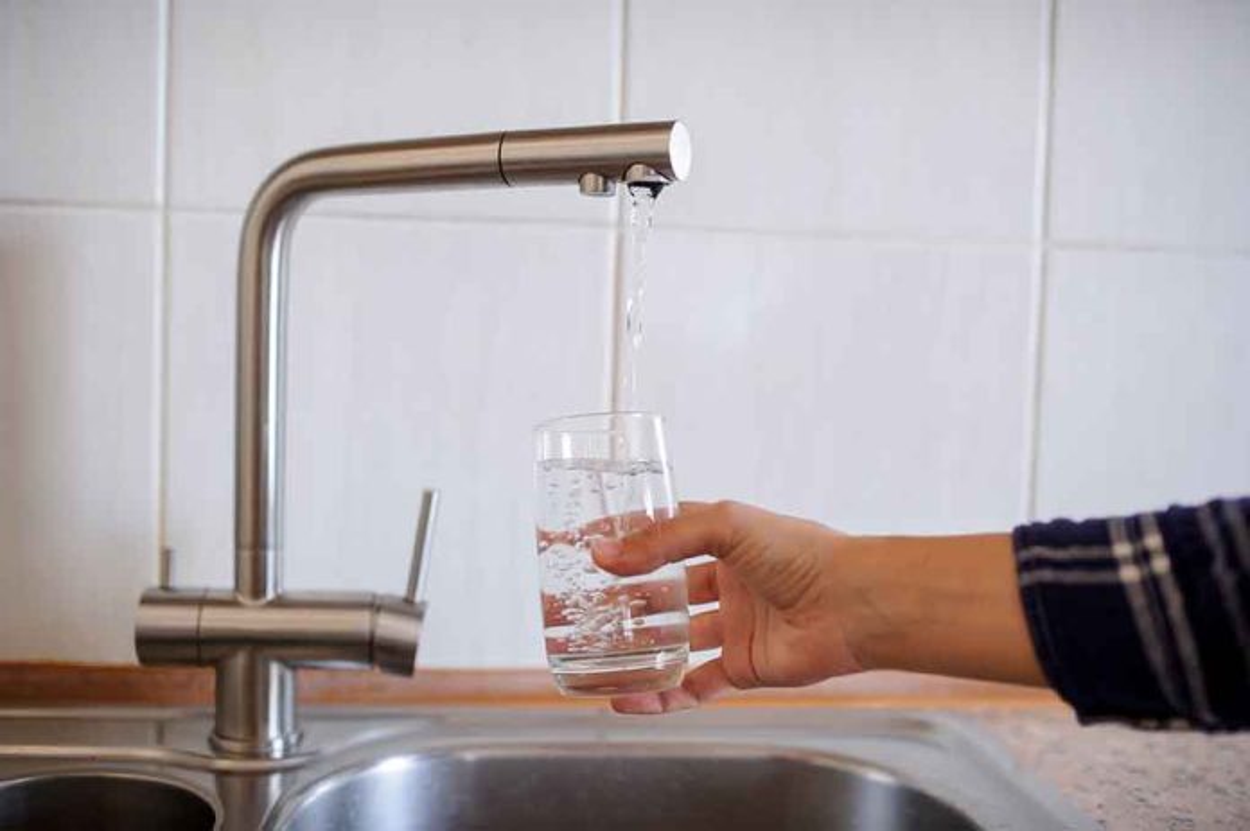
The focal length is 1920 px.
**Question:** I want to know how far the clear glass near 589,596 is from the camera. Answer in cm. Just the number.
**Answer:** 80.0

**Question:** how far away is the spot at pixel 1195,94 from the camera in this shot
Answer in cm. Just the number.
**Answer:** 107.6

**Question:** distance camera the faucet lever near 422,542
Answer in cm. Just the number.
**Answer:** 94.3

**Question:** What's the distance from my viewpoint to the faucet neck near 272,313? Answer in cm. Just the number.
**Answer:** 91.4

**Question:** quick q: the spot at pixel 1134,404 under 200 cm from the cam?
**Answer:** Yes

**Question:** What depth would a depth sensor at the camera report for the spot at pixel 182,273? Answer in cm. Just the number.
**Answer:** 101.7

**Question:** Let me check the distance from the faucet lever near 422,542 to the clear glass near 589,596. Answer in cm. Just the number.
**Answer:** 16.7

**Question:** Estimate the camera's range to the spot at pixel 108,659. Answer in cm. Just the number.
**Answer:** 102.5

